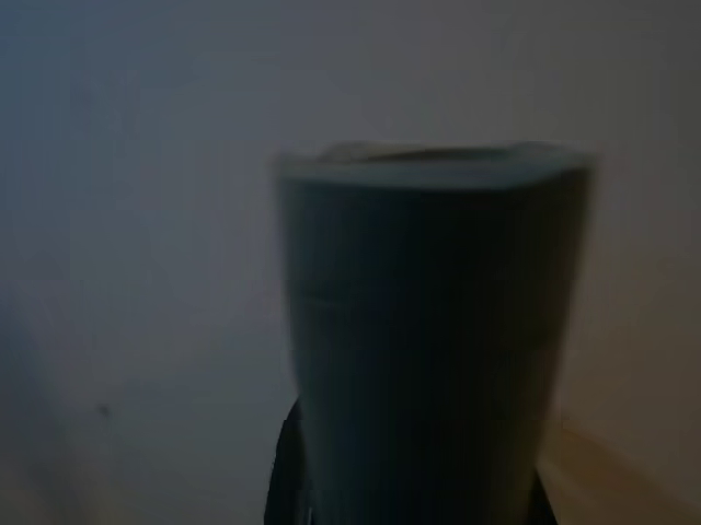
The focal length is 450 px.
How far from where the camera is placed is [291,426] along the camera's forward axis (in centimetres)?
7.2
